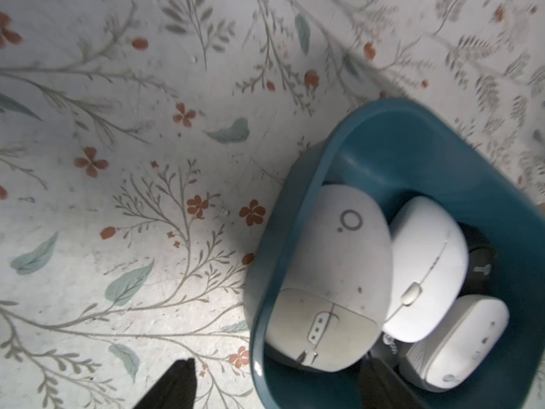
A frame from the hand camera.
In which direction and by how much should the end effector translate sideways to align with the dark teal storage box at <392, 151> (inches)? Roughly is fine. Just about 3 in to the right.
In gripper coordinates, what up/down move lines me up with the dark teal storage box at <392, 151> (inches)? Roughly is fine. Shift 2 in up.
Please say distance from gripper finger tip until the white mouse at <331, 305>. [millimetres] Around 41 mm to the white mouse at <331, 305>.
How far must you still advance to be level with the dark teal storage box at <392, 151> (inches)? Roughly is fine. About 4 in, forward only.
